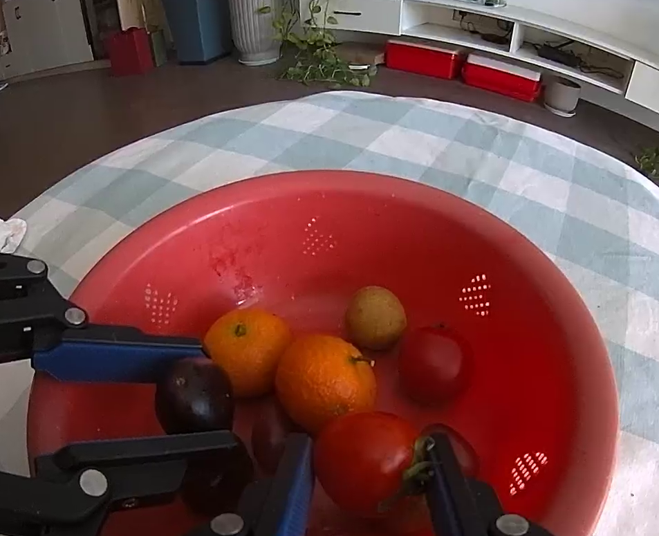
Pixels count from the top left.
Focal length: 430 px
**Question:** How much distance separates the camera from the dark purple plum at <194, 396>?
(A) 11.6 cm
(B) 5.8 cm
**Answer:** A

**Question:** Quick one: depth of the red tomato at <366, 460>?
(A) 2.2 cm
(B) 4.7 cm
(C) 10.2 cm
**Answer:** C

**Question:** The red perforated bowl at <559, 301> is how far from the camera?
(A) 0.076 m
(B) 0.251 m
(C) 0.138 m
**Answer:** C

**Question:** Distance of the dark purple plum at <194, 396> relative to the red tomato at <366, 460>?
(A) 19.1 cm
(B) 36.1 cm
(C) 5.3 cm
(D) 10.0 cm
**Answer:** C

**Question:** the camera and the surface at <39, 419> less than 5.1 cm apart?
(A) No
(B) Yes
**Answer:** A

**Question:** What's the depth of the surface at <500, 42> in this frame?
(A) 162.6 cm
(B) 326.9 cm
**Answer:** A

